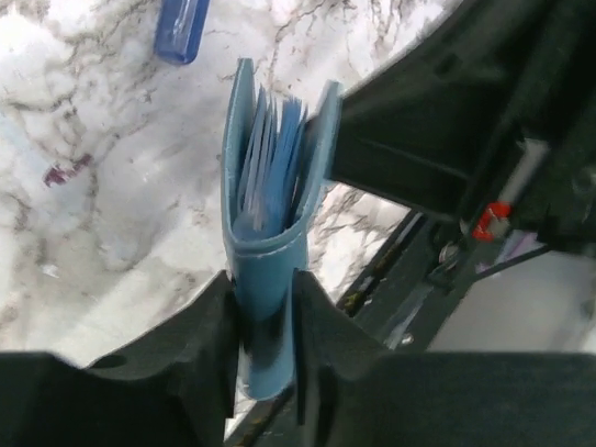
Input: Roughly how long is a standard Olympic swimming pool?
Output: An Olympic swimming pool is 50 metres long.
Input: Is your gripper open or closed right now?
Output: It looks mostly closed, with its dark fingers drawn in on either side of a blue item.
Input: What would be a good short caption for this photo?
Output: A robot's dark gripper works with a blue item above a marbled white surface.
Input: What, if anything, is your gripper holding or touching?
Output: It seems to be holding a blue, sleeve-like item that's open at the top, with thin layers inside.
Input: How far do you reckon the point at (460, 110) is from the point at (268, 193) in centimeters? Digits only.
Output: 9.4
